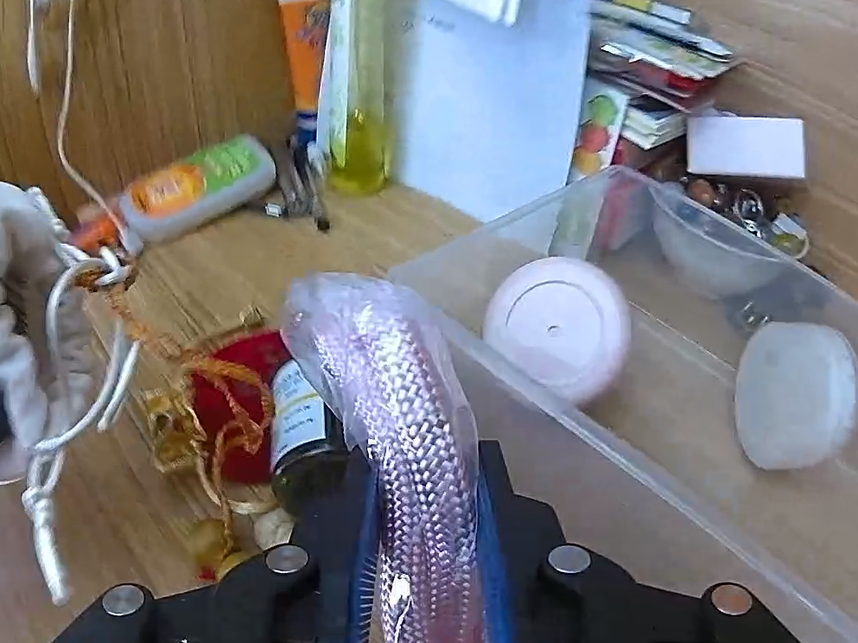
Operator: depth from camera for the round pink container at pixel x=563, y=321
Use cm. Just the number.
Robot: 20.0
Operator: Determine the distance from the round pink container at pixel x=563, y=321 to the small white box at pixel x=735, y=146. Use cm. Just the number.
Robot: 16.2
